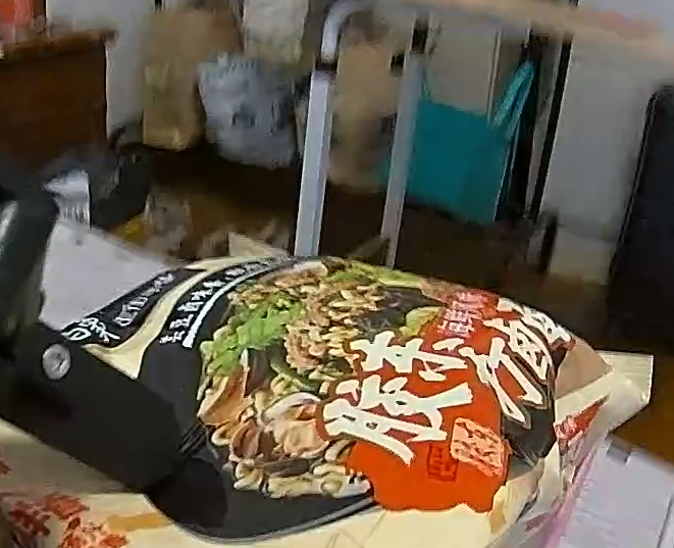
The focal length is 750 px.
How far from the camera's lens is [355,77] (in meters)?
1.47

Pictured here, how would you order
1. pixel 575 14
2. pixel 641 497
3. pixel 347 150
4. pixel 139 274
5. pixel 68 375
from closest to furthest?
pixel 68 375, pixel 641 497, pixel 139 274, pixel 575 14, pixel 347 150

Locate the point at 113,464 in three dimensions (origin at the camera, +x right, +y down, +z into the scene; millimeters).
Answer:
(-37, 31, 120)

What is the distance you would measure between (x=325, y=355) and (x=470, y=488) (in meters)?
0.04

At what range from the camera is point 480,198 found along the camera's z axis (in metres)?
1.53

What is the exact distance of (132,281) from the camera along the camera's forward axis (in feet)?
2.01

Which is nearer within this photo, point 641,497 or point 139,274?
point 641,497

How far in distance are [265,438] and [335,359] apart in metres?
0.03

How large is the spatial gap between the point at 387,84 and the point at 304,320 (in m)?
1.35

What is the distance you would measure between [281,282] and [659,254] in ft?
4.60

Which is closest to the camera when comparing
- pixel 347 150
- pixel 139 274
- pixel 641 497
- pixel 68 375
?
pixel 68 375

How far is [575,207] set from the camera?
5.477 feet

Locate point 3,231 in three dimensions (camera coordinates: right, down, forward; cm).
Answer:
(-4.5, -0.7, 9.7)

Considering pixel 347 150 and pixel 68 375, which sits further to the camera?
pixel 347 150

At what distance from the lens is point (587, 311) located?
1603 millimetres

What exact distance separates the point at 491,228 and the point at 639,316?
35.6 cm

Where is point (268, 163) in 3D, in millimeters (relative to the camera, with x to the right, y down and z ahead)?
(-151, -254, 1735)

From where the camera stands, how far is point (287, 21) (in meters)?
1.36

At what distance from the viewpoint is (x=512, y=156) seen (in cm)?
162.7

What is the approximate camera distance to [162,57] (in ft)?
5.66

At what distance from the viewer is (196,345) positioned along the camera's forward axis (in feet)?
0.53

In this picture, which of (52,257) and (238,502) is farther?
(52,257)
